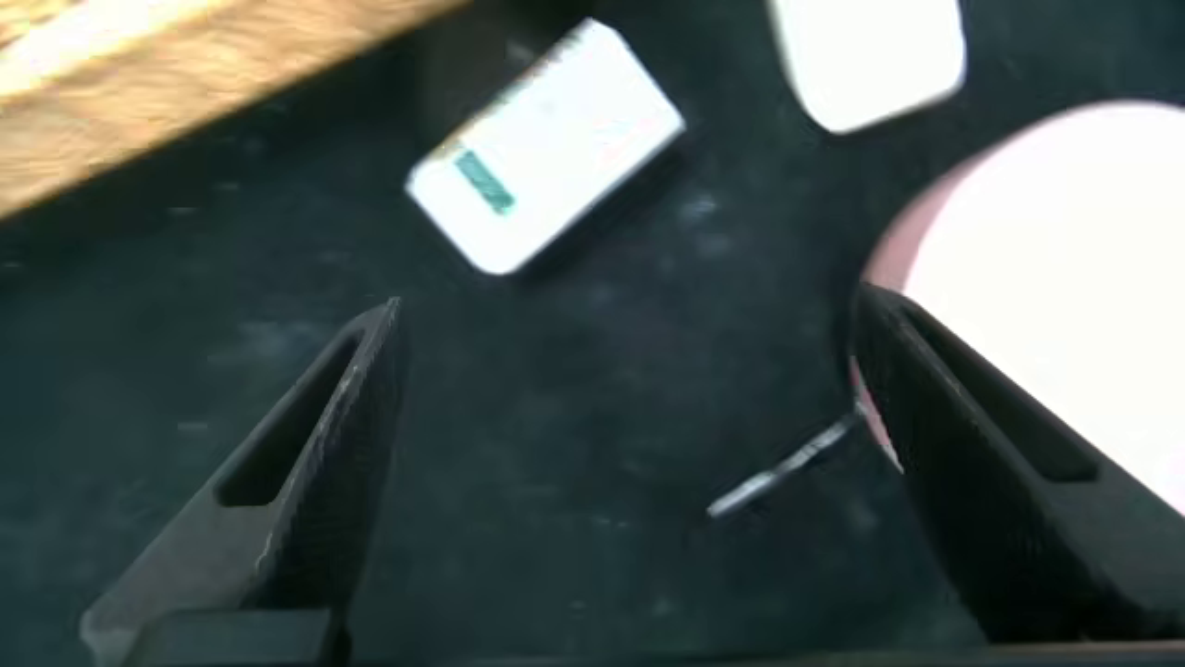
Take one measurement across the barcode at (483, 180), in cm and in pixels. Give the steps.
True size ≈ 2.2 cm
Edges: (461, 154), (508, 209)
Size in pixels = √((508 - 461)² + (209 - 154)²) = 72 px
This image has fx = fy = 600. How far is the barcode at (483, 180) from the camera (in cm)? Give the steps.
Depth = focal length × true size / size in pixels = 600 × 2.2 / 72 = 18.3 cm
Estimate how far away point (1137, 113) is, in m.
0.183
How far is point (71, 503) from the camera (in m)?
0.218
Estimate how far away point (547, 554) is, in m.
0.242
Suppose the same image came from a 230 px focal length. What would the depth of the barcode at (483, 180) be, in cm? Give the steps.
Depth = focal length × true size / size in pixels = 230 × 2.2 / 72 = 7.0 cm
